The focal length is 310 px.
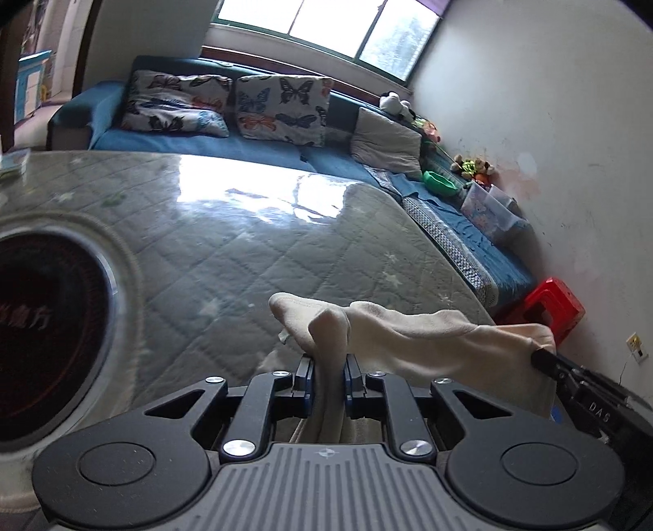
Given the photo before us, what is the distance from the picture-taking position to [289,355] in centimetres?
24.6

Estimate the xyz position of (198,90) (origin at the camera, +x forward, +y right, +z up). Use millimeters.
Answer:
(1335, -722, 1111)

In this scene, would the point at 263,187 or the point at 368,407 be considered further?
the point at 263,187

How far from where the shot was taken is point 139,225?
0.28 metres

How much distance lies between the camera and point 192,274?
0.27 metres

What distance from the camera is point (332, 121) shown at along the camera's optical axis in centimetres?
188.1

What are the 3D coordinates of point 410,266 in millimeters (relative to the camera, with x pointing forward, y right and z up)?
(436, 123, 33)

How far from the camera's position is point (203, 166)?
42.6 centimetres

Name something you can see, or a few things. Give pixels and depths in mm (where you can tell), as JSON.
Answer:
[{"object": "round black cooktop", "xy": [45, 315]}, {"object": "red stool", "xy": [551, 306], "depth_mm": 1323}, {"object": "quilted grey table", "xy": [229, 237], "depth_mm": 327}, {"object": "cream garment", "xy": [412, 331]}]

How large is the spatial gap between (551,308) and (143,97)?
2471 millimetres

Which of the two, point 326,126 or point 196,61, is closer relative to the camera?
point 196,61

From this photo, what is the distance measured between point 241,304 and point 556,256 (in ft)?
6.71

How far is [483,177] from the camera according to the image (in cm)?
193.4

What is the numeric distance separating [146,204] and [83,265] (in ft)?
0.39

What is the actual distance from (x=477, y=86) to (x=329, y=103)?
4.514 feet

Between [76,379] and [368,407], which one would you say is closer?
[368,407]

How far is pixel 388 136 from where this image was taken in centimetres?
199.7

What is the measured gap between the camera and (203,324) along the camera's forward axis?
9.20 inches
